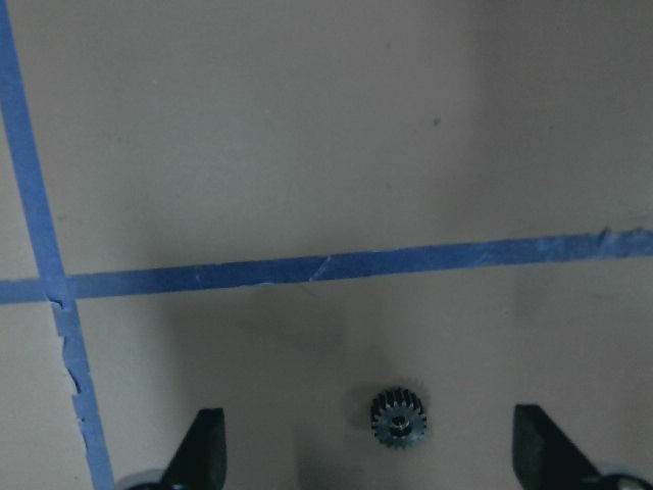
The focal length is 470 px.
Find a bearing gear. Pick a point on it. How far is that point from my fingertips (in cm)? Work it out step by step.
Where the fingertips would meet: at (365, 416), depth ≈ 16.0 cm
Bearing gear: at (398, 410), depth ≈ 18.6 cm
Forward = object depth − fingertip depth = 18.6 − 16.0 = 2.6 cm
Right of the fingertips ≈ 1.5 cm
Down from the fingertips ≈ 0.7 cm
Straight-line distance = √(forward² + right² + down²) = √(2.6² + 1.5² + 0.7²) = 3.1 cm
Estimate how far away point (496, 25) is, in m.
0.161
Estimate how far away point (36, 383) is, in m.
0.195
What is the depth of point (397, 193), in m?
0.175
